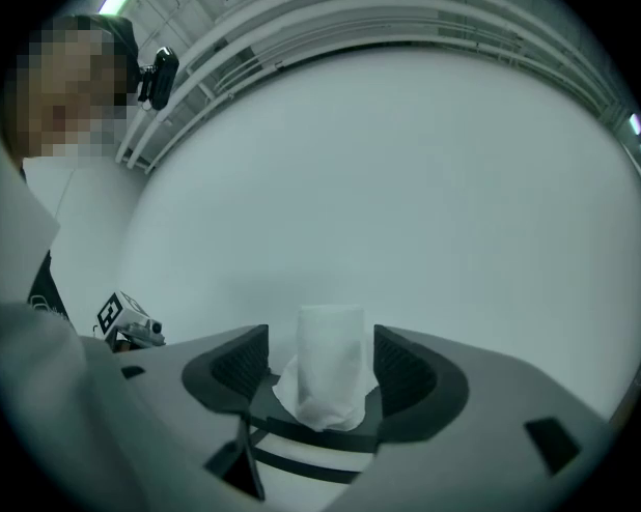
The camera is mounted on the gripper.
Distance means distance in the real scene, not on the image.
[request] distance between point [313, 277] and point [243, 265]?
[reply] 13.8cm
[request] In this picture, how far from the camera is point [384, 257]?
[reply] 19.5cm
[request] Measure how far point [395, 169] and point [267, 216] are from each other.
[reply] 24.1cm
